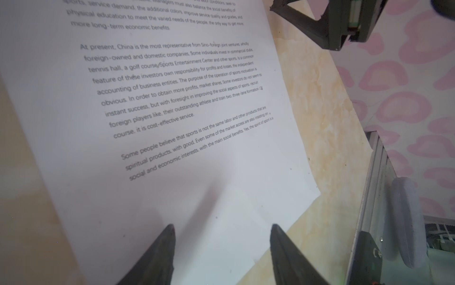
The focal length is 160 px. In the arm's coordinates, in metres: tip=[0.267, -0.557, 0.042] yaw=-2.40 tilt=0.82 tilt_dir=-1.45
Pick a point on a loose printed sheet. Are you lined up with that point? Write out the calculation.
Loose printed sheet: pixel (147, 98)
Where the gripper would land, going straight down: (201, 223)
Offset right in the image ≈ -0.042 m
Offset up in the image ≈ 0.079 m
Image right, in the arm's axes = (cos(yaw), sin(yaw)) = (cos(-2.40), sin(-2.40)) = (-0.737, -0.675)
Image up, in the arm's axes = (-sin(yaw), cos(yaw)) = (0.675, -0.737)
Move = offset right × image right + offset up × image up = -0.042 × (-0.737, -0.675) + 0.079 × (0.675, -0.737) = (0.084, -0.030) m
New position = tip + move = (0.267, -0.557) + (0.084, -0.030) = (0.351, -0.587) m
Length of the move = √(0.084² + (-0.030)²) = 0.089 m
Lined up (within 0.02 m)? 0.089 ≥ 0.02, so no
